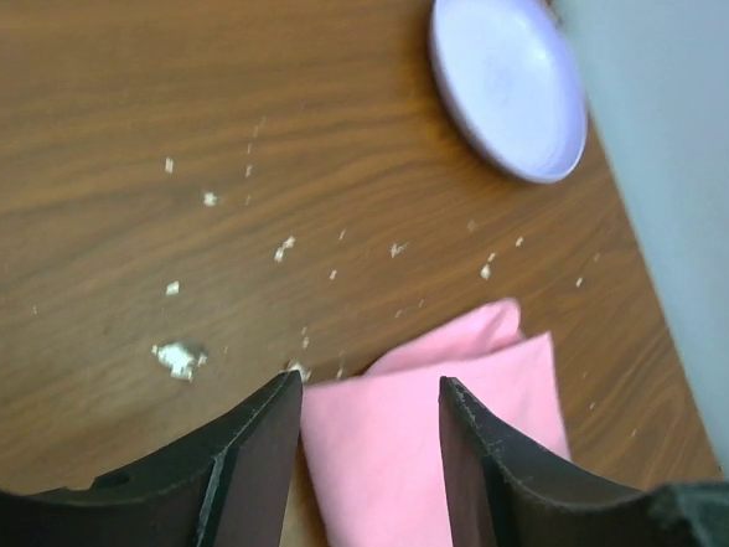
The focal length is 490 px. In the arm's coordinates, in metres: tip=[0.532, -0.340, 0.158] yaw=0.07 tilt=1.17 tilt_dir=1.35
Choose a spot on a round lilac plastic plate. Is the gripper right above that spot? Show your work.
Round lilac plastic plate: at (501, 56)
Going straight down, the gripper lands at: (230, 398)
Gap right in the image ~ 0.222 m
Gap up in the image ~ 0.317 m
Image right, in the arm's axes = (cos(yaw), sin(yaw)) = (cos(0.07), sin(0.07)) = (0.998, 0.070)
Image up, in the arm's axes = (-sin(yaw), cos(yaw)) = (-0.070, 0.998)
Move = gap right * image right + gap up * image up = 0.222 * (0.998, 0.070) + 0.317 * (-0.070, 0.998) = (0.199, 0.332) m
Goal = tip + move = (0.532, -0.340) + (0.199, 0.332) = (0.731, -0.008) m
Length of the move = sqrt(0.199**2 + 0.332**2) = 0.387 m
Lined up (within 0.02 m)? 0.387 >= 0.02, so no
